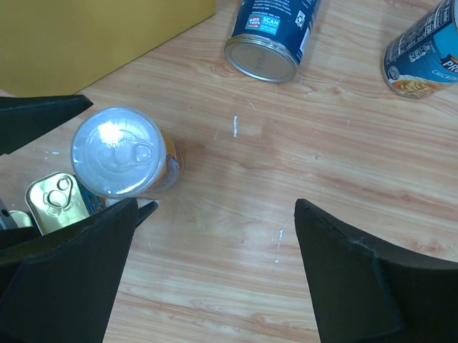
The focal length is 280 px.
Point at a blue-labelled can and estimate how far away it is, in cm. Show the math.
Position in the image: (266, 44)
Opposite edges: (236, 21), (305, 45)
Apparent size = √((305 - 236)² + (45 - 21)²) = 73 px
True size ≈ 7.5 cm
Depth = focal length · true size / apparent size = 280 · 7.5 / 73 = 28.8 cm
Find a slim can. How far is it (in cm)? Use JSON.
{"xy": [124, 157], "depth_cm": 19.5}
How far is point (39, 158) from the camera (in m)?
0.333
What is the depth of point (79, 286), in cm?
9.3
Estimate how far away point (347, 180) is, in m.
0.345
